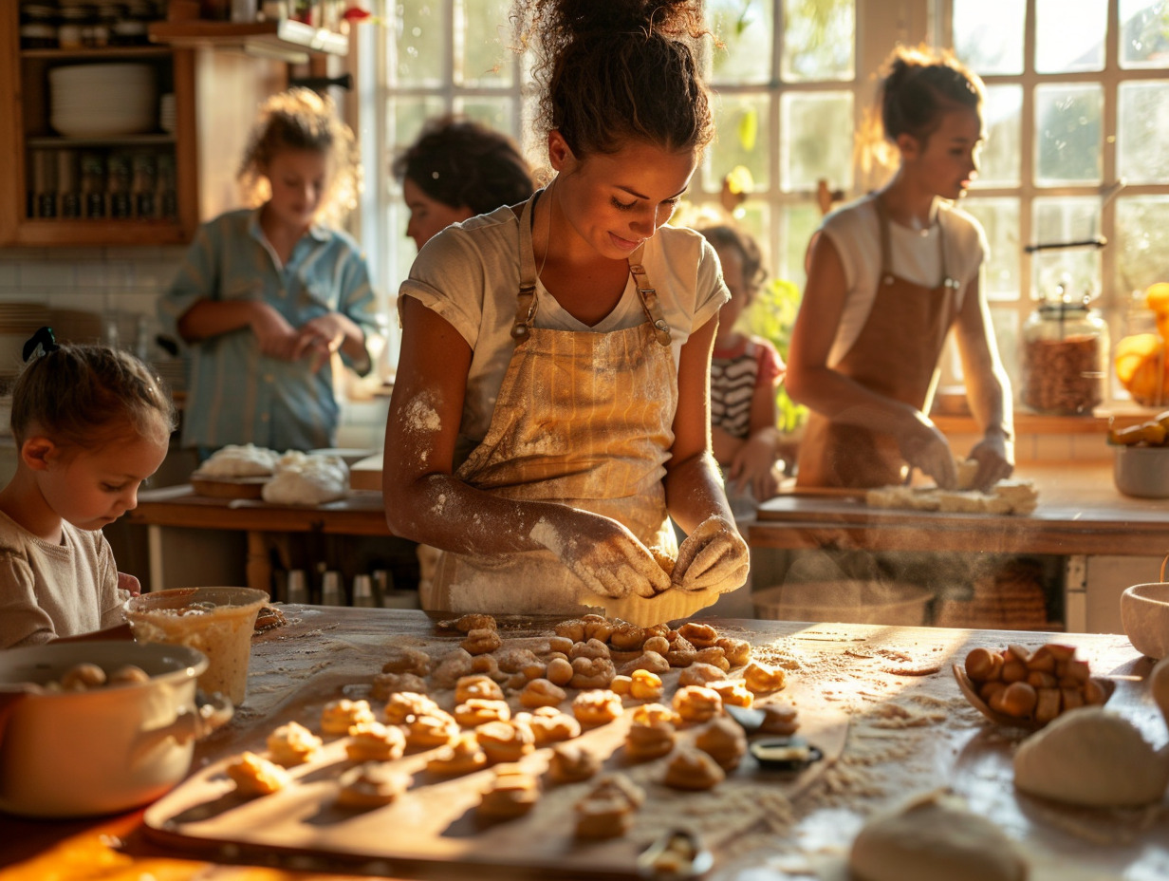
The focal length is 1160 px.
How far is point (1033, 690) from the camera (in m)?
1.32
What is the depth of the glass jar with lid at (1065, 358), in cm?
364.1
